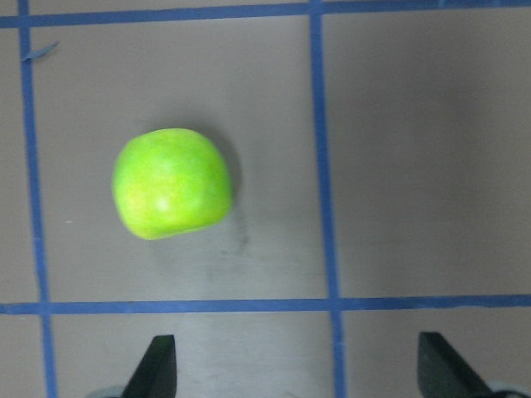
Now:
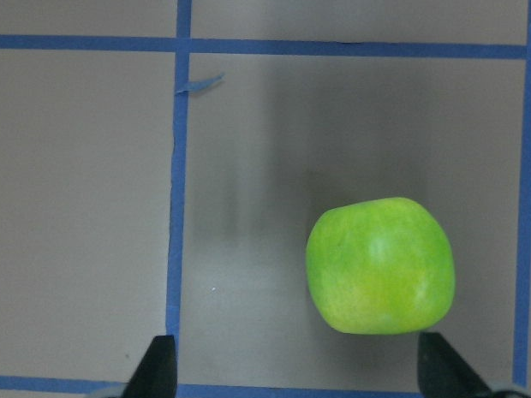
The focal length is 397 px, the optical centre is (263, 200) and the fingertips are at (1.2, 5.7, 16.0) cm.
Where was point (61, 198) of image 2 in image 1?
out of view
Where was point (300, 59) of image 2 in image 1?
[121, 26]
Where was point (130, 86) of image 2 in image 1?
out of view
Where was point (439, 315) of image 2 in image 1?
[204, 215]
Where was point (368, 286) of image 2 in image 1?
[134, 192]
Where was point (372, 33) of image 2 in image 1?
[178, 1]
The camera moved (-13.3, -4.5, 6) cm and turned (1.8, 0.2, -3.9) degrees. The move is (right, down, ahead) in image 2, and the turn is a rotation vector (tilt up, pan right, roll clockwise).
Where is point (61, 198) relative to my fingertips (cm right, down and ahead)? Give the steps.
Same point in image 1: out of view, so can't triangulate
Depth by eye ≈ 27.5 cm
Right of the camera = (x − centre x) × depth ÷ focal length = (61 − 263) × 27.5 ÷ 397 = -14.0 cm
Down from the camera = (y − centre y) × depth ÷ focal length = (198 − 200) × 27.5 ÷ 397 = -0.1 cm
From the fingertips = (right, down, depth) − fingertips = (-14.0, -0.1, 27.5) − (1.2, 5.7, 16.0) = (-15.2, -5.8, 11.5) cm
Is that point where the fingertips would close? no
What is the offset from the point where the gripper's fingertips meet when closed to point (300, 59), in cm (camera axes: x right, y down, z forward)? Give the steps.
Same point in image 1: (121, 26)
Lens distortion: small
Without the rotation = (121, 26) rotated by (-1.8, -0.2, 3.9) degrees = (133, 31)
Disparity in x = 133 − 300 = -167 px
Pixels from centre = 133 − 263 = -130 px
Depth = (focal length × move right − pixels from centre × move ahead) ÷ disparity = (397 × (-13.3) − (-130) × 6) ÷ (-167) = (-5280.1 − (-780)) ÷ (-167) = -4500.1 ÷ (-167) = 26.9 cm
Right of the camera = (x − centre x) × depth ÷ focal length = (300 − 263) × 26.9 ÷ 397 = 2.5 cm
Down from the camera = (y − centre y) × depth ÷ focal length = (59 − 200) × 26.9 ÷ 397 = -9.6 cm
From the fingertips = (right, down, depth) − fingertips = (2.5, -9.6, 26.9) − (1.2, 5.7, 16.0) = (1.3, -15.3, 10.9) cm
Is that point where the fingertips would close? no
